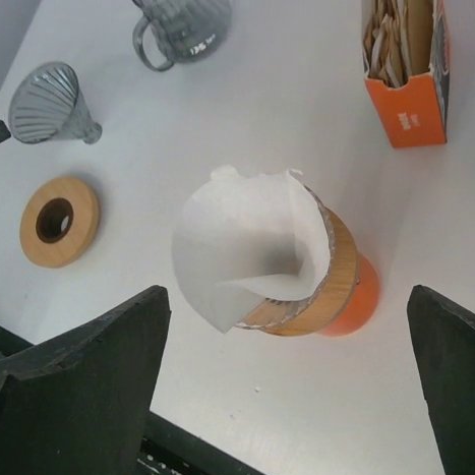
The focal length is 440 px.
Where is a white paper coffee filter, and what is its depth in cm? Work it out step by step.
Location: (252, 256)
Opposite edges: (174, 269), (319, 210)
Apparent size = √((319 - 174)² + (269 - 210)²) = 157 px
Actual size ≈ 9.4 cm
Depth = focal length · actual size / apparent size = 440 · 9.4 / 157 = 26.3 cm
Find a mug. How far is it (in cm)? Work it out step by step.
Location: (189, 22)
Opposite edges: (132, 36), (226, 36)
Apparent size = 226 - 132 = 94 px
Actual size ≈ 11.4 cm
Depth = focal length · actual size / apparent size = 440 · 11.4 / 94 = 53.4 cm
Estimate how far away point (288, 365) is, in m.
0.443
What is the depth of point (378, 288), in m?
0.429
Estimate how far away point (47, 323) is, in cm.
55.7
